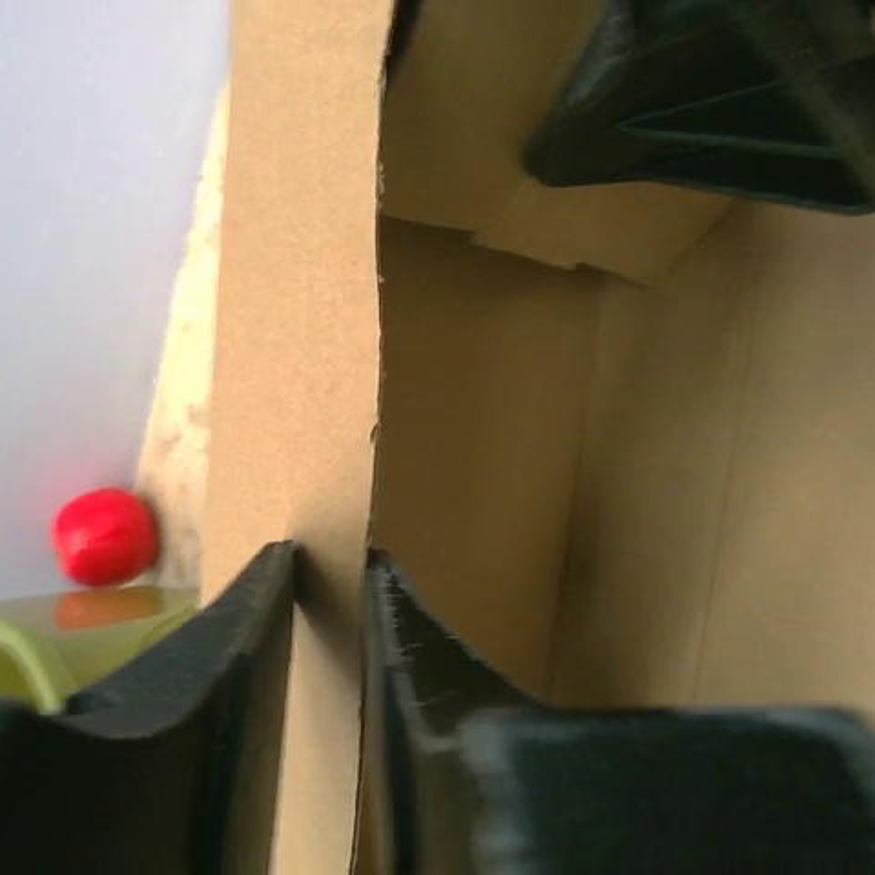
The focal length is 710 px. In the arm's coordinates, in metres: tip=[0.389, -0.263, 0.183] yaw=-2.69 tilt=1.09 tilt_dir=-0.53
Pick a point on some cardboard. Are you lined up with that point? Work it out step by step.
Cardboard: pixel (662, 493)
Where the gripper would land if it went straight down: (329, 560)
Gap right in the image ≈ 0.006 m
Gap up in the image ≈ 0.006 m
Image right, in the arm's axes = (cos(yaw), sin(yaw)) = (cos(-2.69), sin(-2.69)) = (-0.900, -0.436)
Image up, in the arm's axes = (-sin(yaw), cos(yaw)) = (0.436, -0.900)
Move = gap right × image right + gap up × image up = 0.006 × (-0.900, -0.436) + 0.006 × (0.436, -0.900) = (-0.003, -0.008) m
Target = tip + move = (0.389, -0.263) + (-0.003, -0.008) = (0.386, -0.271) m
Distance to move = √((-0.003)² + (-0.008)²) = 0.009 m
Lined up (within 0.02 m)? 0.009 < 0.02, so yes
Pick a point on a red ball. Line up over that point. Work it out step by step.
Red ball: pixel (104, 533)
Where the gripper would land if it went straight down: (329, 560)
Gap right in the image ≈ -0.397 m
Gap up in the image ≈ -0.046 m (measured parallel to the ground, though from here the point appears above the landing spot)
Image right, in the arm's axes = (cos(yaw), sin(yaw)) = (cos(-2.69), sin(-2.69)) = (-0.900, -0.436)
Image up, in the arm's axes = (-sin(yaw), cos(yaw)) = (0.436, -0.900)
Move = gap right × image right + gap up × image up = -0.397 × (-0.900, -0.436) + (-0.046) × (0.436, -0.900) = (0.337, 0.214) m
Target = tip + move = (0.389, -0.263) + (0.337, 0.214) = (0.726, -0.049) m
Distance to move = √(0.337² + 0.214²) = 0.399 m
Lined up before moving (within 0.02 m)? 0.399 ≥ 0.02, so no
